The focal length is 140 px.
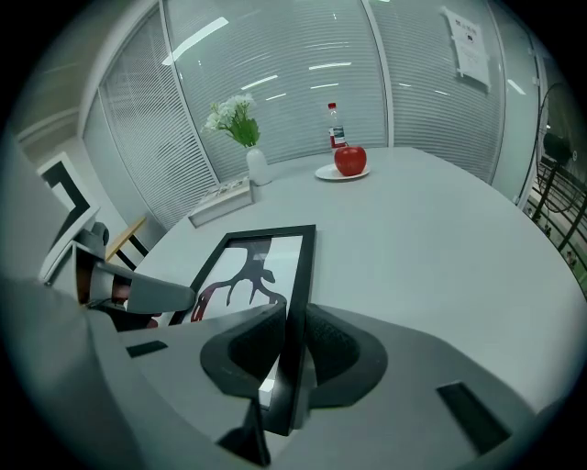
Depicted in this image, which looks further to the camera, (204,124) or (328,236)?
(204,124)

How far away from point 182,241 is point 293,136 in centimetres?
71.4

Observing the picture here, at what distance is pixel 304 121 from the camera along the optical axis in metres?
0.595

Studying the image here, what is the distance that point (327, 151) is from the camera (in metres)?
0.684

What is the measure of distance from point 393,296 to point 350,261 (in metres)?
0.056

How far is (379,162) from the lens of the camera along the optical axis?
1.302ft

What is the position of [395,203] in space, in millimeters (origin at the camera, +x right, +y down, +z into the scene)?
(170, -55, 204)

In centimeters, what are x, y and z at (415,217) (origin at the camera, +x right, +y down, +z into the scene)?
(17.8, -2.7, 16.7)

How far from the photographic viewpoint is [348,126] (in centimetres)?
58.0

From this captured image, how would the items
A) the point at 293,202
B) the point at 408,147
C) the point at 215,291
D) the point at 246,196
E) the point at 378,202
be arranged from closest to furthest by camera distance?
1. the point at 215,291
2. the point at 378,202
3. the point at 293,202
4. the point at 246,196
5. the point at 408,147

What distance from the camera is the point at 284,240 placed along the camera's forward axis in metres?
0.167

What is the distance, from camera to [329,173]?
1.197ft

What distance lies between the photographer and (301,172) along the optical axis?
0.460 metres

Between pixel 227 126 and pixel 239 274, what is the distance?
0.403 m

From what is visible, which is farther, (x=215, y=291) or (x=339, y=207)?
(x=339, y=207)

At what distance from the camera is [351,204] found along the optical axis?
230 mm

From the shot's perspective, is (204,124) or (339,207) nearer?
(339,207)

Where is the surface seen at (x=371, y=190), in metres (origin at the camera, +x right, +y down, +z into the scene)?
(0.152, -0.091, 0.255)

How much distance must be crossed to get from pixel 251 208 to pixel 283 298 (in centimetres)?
24.1

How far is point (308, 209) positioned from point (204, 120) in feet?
3.010

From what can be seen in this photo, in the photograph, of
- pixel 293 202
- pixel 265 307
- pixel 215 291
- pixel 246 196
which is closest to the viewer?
pixel 265 307

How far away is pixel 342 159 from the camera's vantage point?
0.296 meters

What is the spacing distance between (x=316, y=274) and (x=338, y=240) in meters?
0.057
